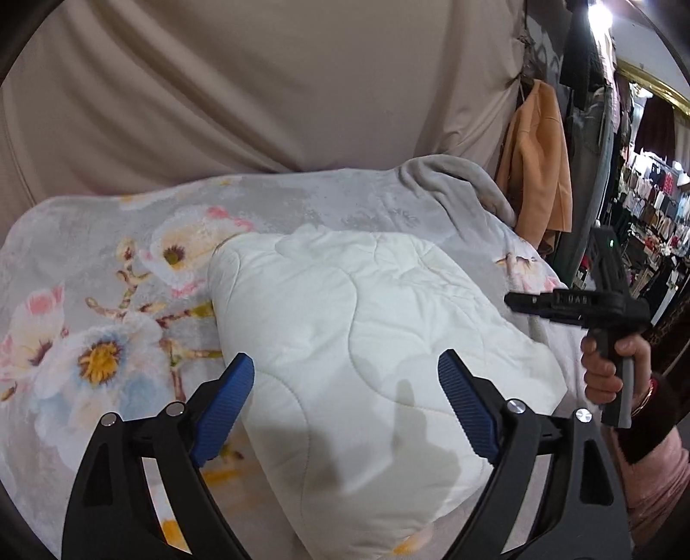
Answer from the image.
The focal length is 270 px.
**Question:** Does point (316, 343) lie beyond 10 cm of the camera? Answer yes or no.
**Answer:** Yes

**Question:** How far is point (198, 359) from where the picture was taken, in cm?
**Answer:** Approximately 24 cm

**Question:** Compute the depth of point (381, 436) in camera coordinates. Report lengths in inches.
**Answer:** Approximately 5 in

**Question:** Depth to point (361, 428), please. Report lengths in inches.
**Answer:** Approximately 5 in

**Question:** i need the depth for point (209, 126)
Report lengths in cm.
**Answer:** Approximately 38 cm

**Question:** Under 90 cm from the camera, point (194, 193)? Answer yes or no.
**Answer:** Yes

